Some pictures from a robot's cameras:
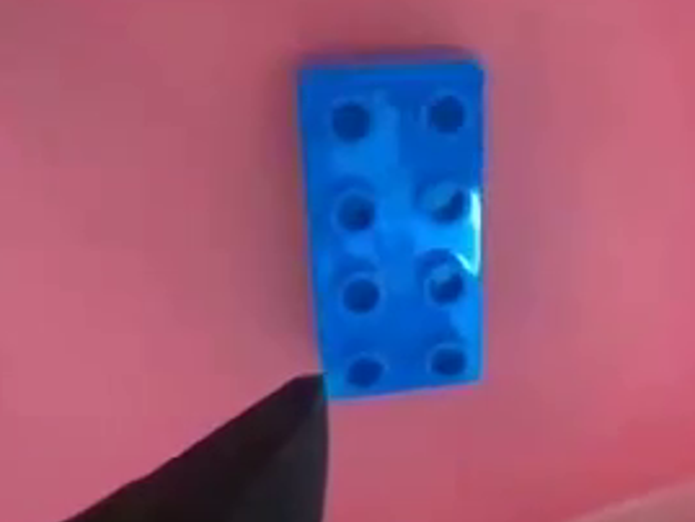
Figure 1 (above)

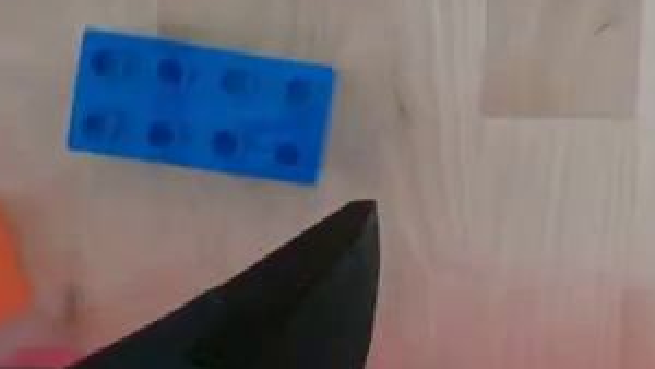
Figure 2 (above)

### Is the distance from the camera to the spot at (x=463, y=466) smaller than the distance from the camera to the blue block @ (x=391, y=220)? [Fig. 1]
Nope

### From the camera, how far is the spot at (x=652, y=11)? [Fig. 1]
16.3 cm

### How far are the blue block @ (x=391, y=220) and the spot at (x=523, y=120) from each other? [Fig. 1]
3.6 cm

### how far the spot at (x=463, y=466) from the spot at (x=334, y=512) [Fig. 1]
3.3 cm

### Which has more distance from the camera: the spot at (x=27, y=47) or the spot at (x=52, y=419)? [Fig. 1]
The spot at (x=52, y=419)

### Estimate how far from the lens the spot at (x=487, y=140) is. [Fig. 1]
16.9 cm

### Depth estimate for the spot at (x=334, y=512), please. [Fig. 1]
20.1 cm

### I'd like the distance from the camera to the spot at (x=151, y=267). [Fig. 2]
21.6 cm

